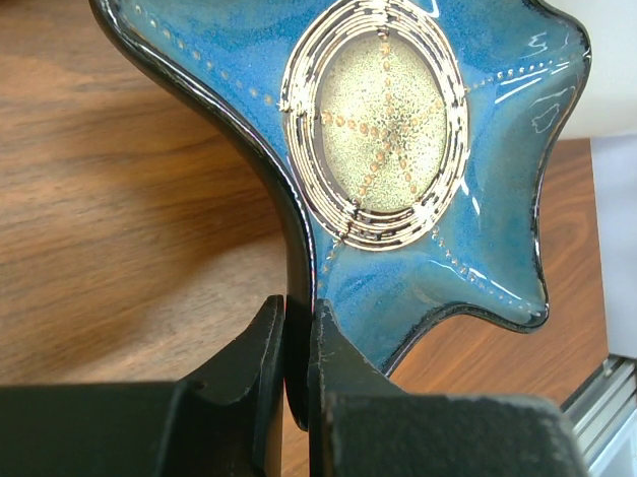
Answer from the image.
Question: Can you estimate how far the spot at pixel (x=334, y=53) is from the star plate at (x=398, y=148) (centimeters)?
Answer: approximately 4.8cm

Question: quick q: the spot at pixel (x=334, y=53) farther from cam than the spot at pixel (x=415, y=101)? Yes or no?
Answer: no

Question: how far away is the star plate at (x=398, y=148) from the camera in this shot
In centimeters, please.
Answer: approximately 17.2cm

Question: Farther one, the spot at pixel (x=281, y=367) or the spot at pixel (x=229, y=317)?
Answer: the spot at pixel (x=229, y=317)

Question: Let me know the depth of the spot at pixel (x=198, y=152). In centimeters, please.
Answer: approximately 21.2cm

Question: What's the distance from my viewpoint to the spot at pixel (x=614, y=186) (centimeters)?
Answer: approximately 48.2cm

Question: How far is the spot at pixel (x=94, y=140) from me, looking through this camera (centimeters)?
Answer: approximately 18.5cm

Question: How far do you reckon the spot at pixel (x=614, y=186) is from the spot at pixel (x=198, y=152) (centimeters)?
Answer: approximately 50.9cm

